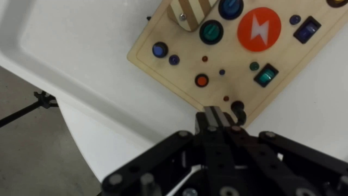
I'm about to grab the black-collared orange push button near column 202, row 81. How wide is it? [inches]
0.5 inches

